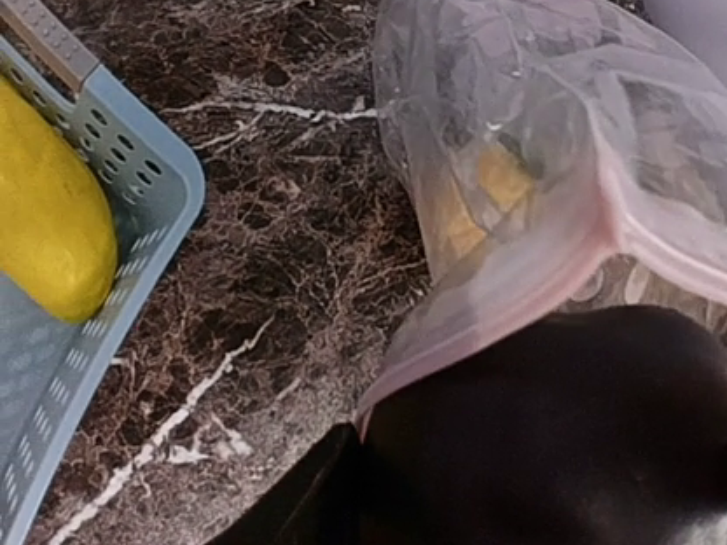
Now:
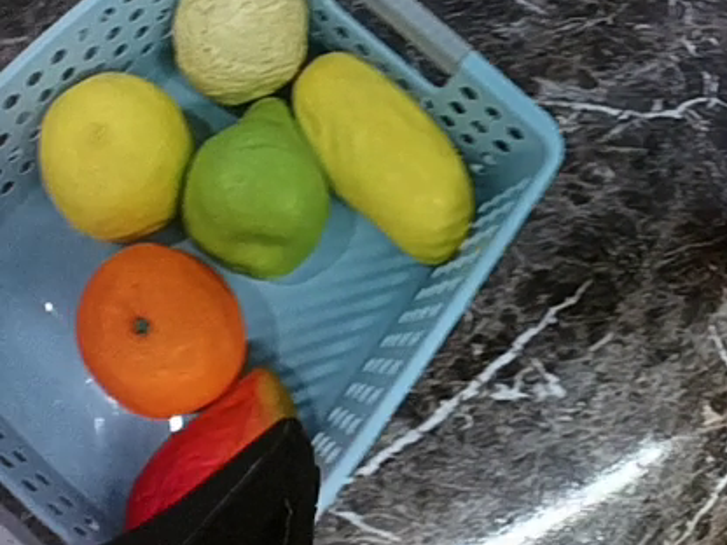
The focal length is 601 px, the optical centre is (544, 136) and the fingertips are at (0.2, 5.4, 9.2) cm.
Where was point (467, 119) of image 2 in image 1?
[104, 144]
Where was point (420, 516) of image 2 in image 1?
out of view
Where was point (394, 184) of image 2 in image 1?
[16, 232]
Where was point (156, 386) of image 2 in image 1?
out of view
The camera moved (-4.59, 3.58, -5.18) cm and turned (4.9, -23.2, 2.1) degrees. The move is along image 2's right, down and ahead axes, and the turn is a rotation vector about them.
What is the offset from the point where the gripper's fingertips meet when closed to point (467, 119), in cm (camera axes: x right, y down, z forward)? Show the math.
In image 1: (104, 144)
Lens distortion: significant, but it mostly cancels in the depth
Without the rotation = (104, 144) rotated by (-4.9, 23.2, -2.1) degrees = (405, 200)
Disparity in y = 200 - 119 = 81 px
Pixels from centre = 200 - 136 = 64 px
Depth = (focal length × move down - pixels from centre × move ahead) / disparity = (601 × 3.58 - 64 × (-5.18)) / 81 = (2151.58 - (-331.52)) / 81 = 2483.1 / 81 = 30.7 cm
Right of the camera = (x - centre x) × depth / focal length = (467 - 544) × 30.7 / 601 = -3.9 cm
Down from the camera = (y - centre y) × depth / focal length = (119 - 136) × 30.7 / 601 = -0.9 cm
From the fingertips = (right, down, depth) - fingertips = (-3.9, -0.9, 30.7) - (0.2, 5.4, 9.2) = (-4.1, -6.3, 21.5) cm
If I closed now, would that point be between the fingertips? no
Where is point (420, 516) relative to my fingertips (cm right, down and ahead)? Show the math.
In image 1: out of view, so can't triangulate
Estimated depth ≈ 26.0 cm
Right of the camera ≈ -6.3 cm
Down from the camera ≈ 19.4 cm
From the fingertips = (right, down, depth) - fingertips = (-6.3, 19.4, 26.0) - (0.2, 5.4, 9.2) = (-6.5, 14.0, 16.8) cm
If I closed now, would that point be between the fingertips? no
